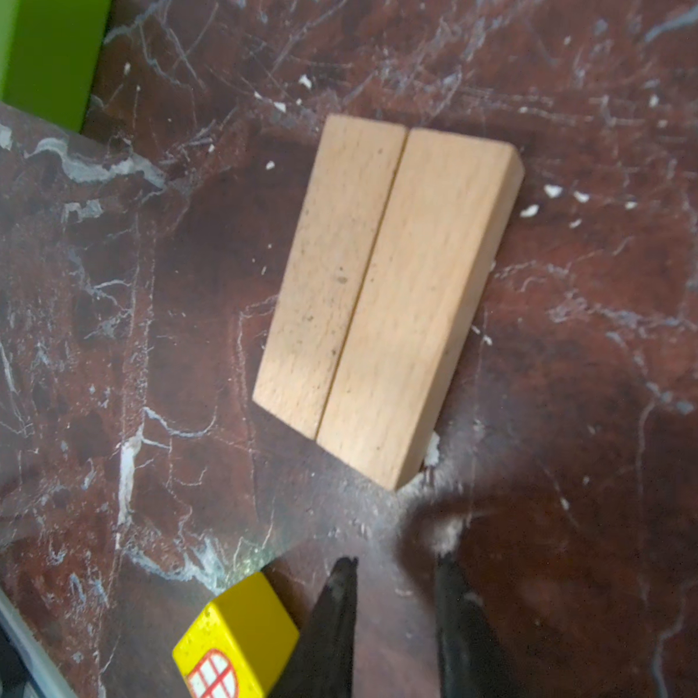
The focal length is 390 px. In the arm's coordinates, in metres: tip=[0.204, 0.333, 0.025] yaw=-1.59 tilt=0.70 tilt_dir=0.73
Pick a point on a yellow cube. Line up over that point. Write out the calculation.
Yellow cube: pixel (232, 650)
Going straight down, the gripper lands at: (410, 554)
Error right in the picture: about -0.045 m
Error up in the picture: about -0.027 m
Picture right, in the arm's axes = (cos(yaw), sin(yaw)) = (cos(-1.59), sin(-1.59)) = (-0.019, -1.000)
Picture up, in the arm's axes = (-sin(yaw), cos(yaw)) = (1.000, -0.019)
Move = error right * picture right + error up * picture up = -0.045 * (-0.019, -1.000) + (-0.027) * (1.000, -0.019) = (-0.026, 0.046) m
New position = tip + move = (0.204, 0.333) + (-0.026, 0.046) = (0.178, 0.379) m
Length of the move = sqrt((-0.026)^2 + 0.046^2) = 0.053 m
Lined up before the move (within 0.02 m)? 0.053 >= 0.02, so no
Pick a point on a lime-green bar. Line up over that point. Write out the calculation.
Lime-green bar: pixel (39, 37)
Going straight down, the gripper lands at: (410, 554)
Error right in the picture: about -0.152 m
Error up in the picture: about 0.173 m
Picture right, in the arm's axes = (cos(yaw), sin(yaw)) = (cos(-1.59), sin(-1.59)) = (-0.019, -1.000)
Picture up, in the arm's axes = (-sin(yaw), cos(yaw)) = (1.000, -0.019)
Move = error right * picture right + error up * picture up = -0.152 * (-0.019, -1.000) + 0.173 * (1.000, -0.019) = (0.176, 0.149) m
New position = tip + move = (0.204, 0.333) + (0.176, 0.149) = (0.380, 0.482) m
Length of the move = sqrt(0.176^2 + 0.149^2) = 0.231 m
Lined up before the move (within 0.02 m)? 0.231 >= 0.02, so no
